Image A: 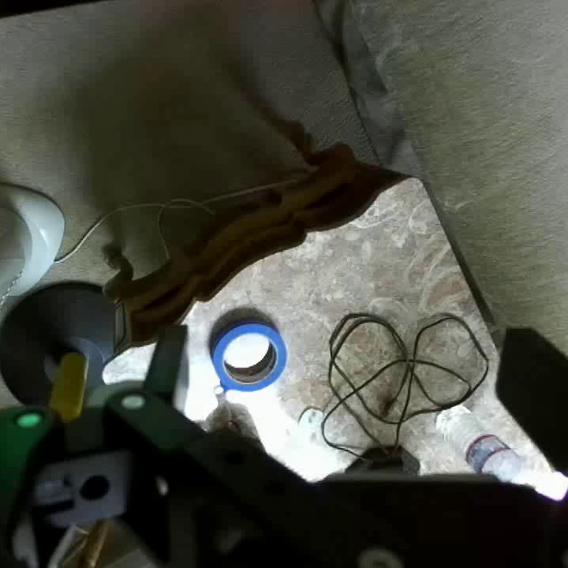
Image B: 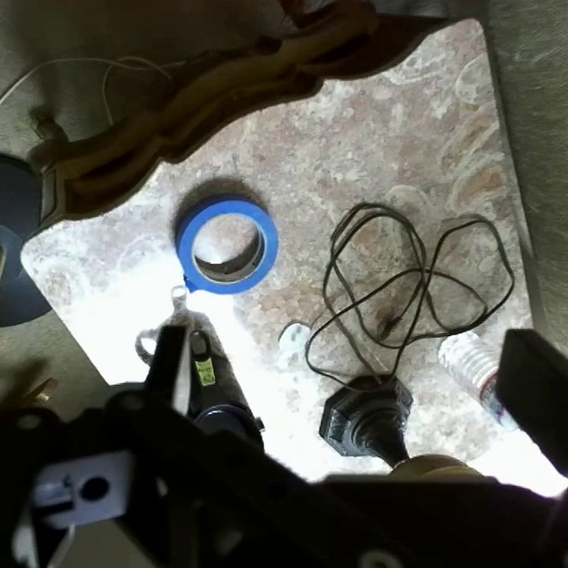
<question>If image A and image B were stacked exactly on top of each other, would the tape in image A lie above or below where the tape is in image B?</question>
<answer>below</answer>
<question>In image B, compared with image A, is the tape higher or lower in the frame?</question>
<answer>higher</answer>
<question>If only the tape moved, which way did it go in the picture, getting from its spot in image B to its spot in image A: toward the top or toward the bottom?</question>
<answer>toward the bottom</answer>
